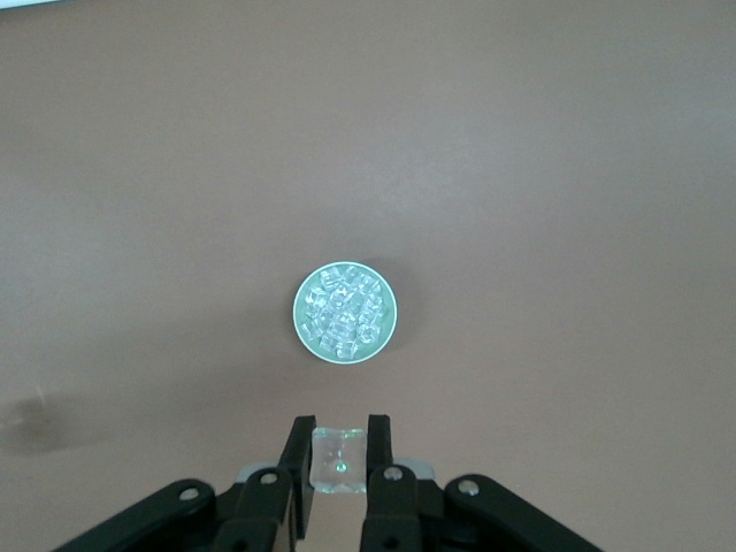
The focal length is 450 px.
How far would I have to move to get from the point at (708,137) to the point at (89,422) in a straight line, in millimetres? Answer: 961mm
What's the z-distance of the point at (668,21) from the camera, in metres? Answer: 0.594m
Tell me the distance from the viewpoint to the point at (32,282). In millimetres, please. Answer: 608mm
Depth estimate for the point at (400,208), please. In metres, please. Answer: 0.611m
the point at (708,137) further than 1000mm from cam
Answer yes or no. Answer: No
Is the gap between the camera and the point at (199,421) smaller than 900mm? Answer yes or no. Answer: Yes
